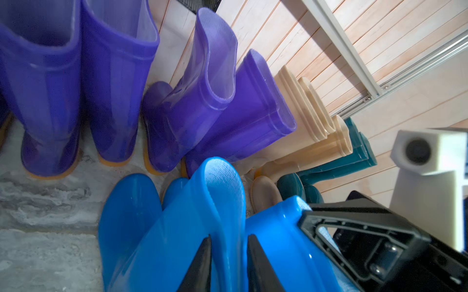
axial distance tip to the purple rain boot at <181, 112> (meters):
0.137
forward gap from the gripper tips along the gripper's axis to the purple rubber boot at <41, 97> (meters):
0.048
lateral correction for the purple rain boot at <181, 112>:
left
